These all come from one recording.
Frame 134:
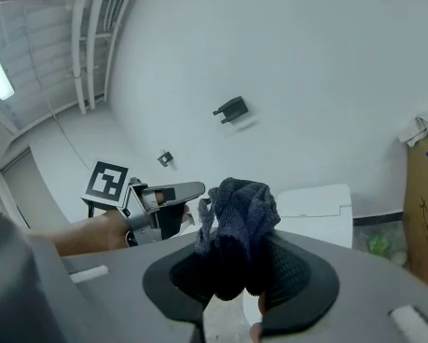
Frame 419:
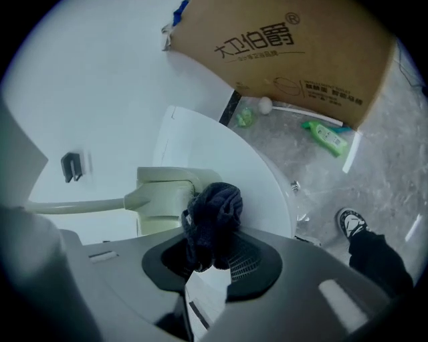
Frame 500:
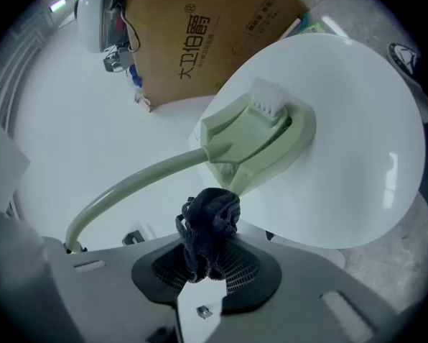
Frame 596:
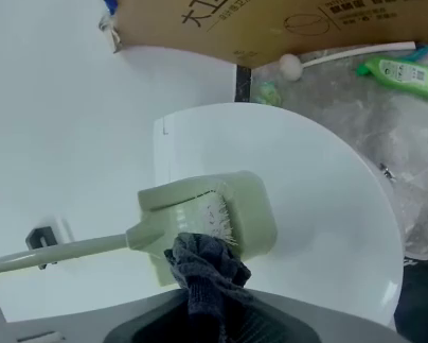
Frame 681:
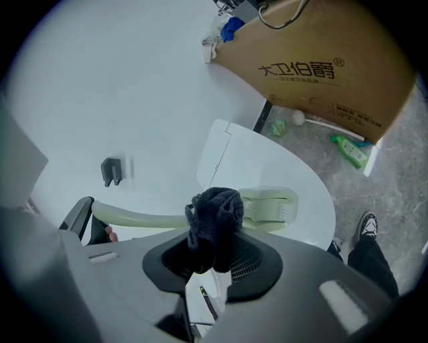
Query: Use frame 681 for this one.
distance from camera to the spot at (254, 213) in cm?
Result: About 18.9 centimeters
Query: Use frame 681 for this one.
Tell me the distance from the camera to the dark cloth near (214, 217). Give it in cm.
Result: About 8.9 centimeters
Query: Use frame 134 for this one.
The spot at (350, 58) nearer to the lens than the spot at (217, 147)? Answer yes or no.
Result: Yes
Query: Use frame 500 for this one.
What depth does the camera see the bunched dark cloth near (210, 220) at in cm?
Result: About 8.9 centimeters
